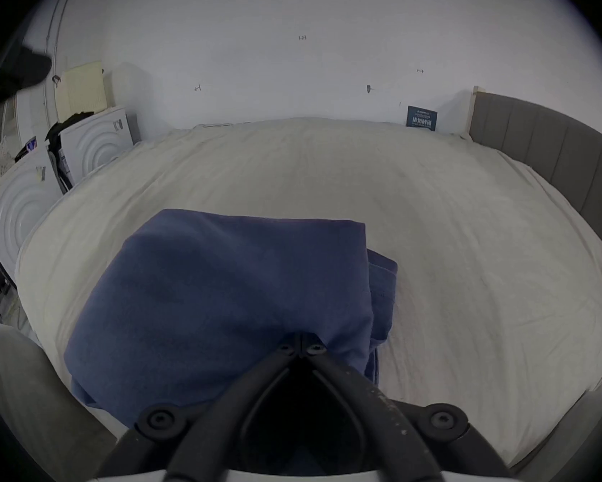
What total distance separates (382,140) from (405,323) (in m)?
0.50

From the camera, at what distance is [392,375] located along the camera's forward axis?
10.5 cm

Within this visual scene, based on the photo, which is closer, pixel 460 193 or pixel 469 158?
pixel 460 193

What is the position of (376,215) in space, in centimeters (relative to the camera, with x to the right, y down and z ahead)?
(8.6, -2.9, 22.2)

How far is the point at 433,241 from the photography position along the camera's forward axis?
18.8 centimetres

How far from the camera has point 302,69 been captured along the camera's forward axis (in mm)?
810

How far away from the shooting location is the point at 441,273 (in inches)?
6.21

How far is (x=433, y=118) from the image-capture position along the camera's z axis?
830 mm

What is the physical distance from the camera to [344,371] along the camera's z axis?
6.7cm

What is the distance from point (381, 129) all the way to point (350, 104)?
0.40 meters

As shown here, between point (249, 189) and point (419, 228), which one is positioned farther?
point (249, 189)

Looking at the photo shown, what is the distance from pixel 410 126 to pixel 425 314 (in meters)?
1.14

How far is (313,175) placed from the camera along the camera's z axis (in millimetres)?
300

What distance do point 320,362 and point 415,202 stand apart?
0.25 metres

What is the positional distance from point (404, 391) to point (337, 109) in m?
1.15

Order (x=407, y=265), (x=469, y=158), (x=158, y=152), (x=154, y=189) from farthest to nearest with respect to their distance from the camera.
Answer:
(x=158, y=152), (x=469, y=158), (x=154, y=189), (x=407, y=265)

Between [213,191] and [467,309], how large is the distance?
13.10 inches

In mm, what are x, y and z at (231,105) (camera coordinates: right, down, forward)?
(-403, -786, 975)

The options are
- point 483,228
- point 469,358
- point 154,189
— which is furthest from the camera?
point 154,189

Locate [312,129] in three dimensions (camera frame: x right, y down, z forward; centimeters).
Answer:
(3.6, -35.0, 58.1)

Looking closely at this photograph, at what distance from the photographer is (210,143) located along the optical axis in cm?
52.8

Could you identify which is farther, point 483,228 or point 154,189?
point 154,189

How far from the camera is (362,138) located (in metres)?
0.48
